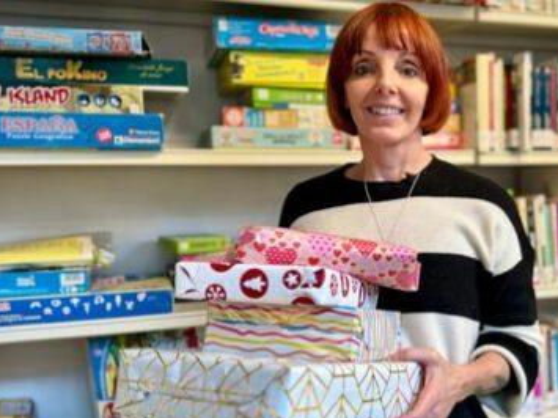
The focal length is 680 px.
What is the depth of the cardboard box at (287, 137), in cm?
147.7
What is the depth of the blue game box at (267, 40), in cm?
145.2
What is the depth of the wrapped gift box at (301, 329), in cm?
74.8
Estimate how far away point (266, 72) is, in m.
1.472
